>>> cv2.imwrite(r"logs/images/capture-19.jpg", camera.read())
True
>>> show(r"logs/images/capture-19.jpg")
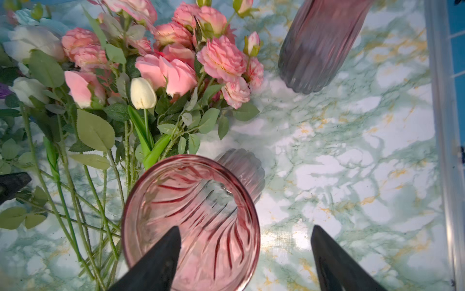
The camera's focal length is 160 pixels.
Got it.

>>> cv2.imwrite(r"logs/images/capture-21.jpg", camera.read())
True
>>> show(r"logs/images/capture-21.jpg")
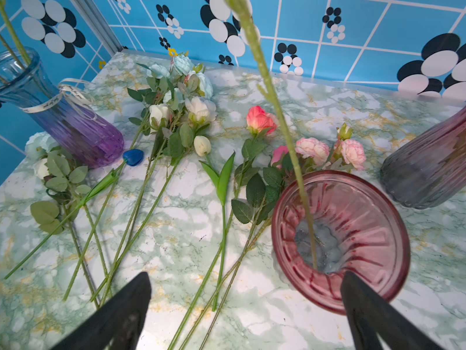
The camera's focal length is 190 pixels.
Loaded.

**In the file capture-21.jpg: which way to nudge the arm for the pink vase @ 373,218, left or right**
Right, that's it.

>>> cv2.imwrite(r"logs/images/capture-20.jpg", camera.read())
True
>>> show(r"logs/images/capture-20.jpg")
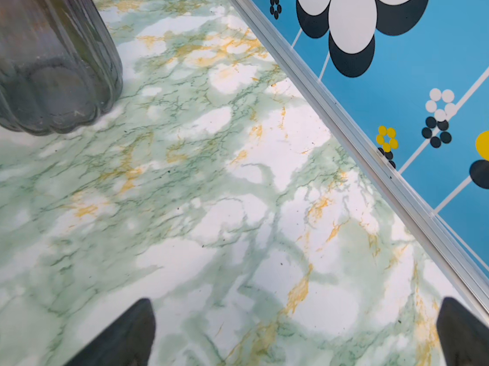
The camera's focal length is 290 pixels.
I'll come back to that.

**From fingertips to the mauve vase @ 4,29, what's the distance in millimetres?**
It's 227mm.

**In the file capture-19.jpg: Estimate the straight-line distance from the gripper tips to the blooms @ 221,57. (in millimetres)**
I'd put it at 210mm.

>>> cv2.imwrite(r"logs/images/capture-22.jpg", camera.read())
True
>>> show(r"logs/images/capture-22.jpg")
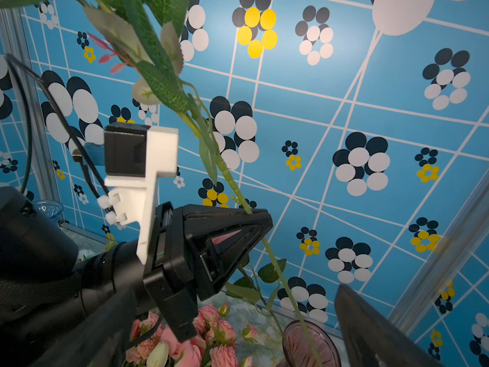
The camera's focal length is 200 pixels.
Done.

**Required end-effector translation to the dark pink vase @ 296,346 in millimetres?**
119mm right, 334mm down and 146mm forward in the hand's frame.

